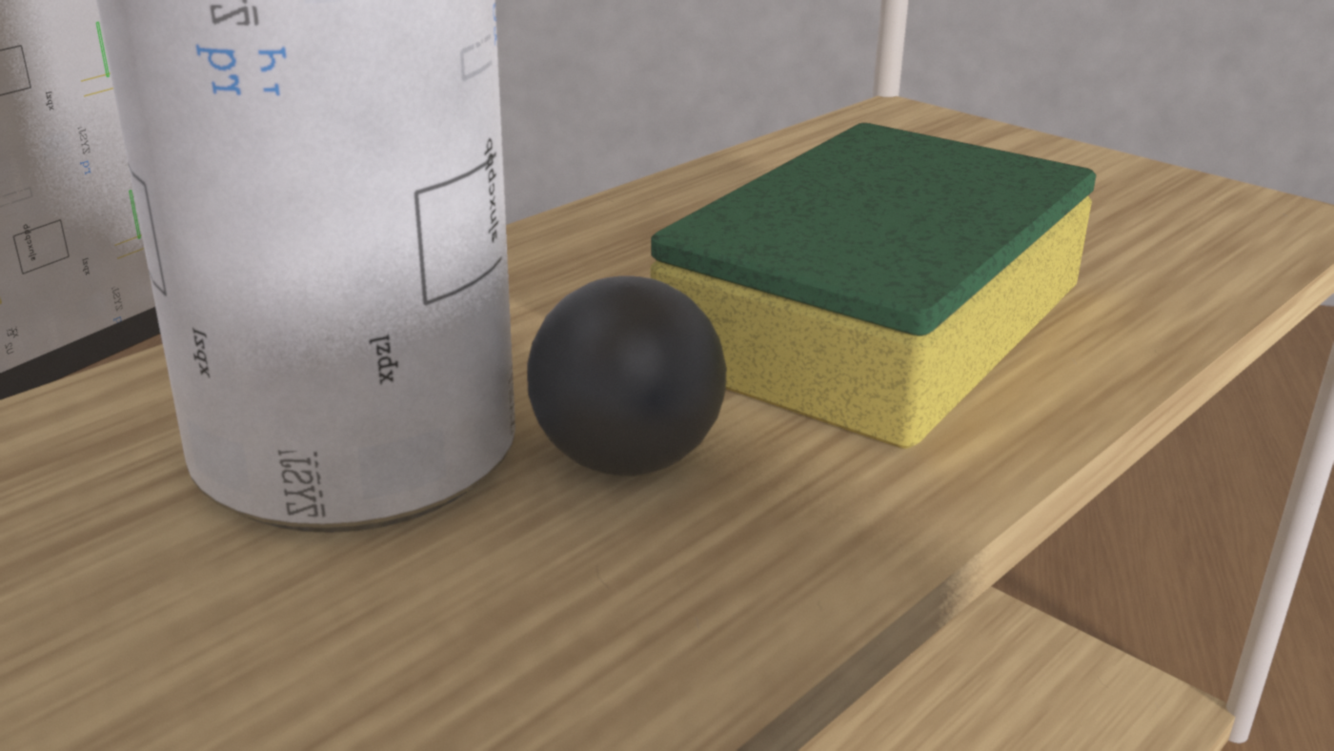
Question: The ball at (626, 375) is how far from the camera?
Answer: 237 millimetres

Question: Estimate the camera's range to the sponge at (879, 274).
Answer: 270 millimetres

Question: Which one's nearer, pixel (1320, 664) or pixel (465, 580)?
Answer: pixel (465, 580)

